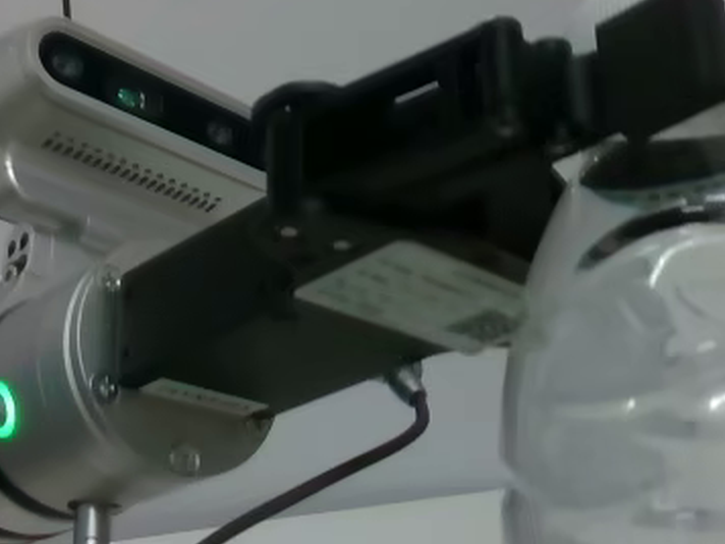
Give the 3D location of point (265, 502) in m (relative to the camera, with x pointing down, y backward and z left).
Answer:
(0.148, -0.796, 0.062)

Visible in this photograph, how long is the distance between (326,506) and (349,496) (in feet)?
0.053

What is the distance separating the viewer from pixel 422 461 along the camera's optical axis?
32.07 inches

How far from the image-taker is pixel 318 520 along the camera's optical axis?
0.774 metres

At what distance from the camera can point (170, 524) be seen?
0.776 metres

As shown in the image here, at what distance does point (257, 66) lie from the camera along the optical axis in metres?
0.739

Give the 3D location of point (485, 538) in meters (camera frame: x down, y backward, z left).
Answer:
(0.159, -0.736, -0.074)

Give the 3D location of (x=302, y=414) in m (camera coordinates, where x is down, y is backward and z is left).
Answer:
(0.091, -0.789, 0.038)

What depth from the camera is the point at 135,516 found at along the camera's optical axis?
771mm

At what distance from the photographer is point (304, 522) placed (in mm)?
771

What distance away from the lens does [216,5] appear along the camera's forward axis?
727 mm

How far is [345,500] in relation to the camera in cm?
80.5

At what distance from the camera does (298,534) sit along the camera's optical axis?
0.752m
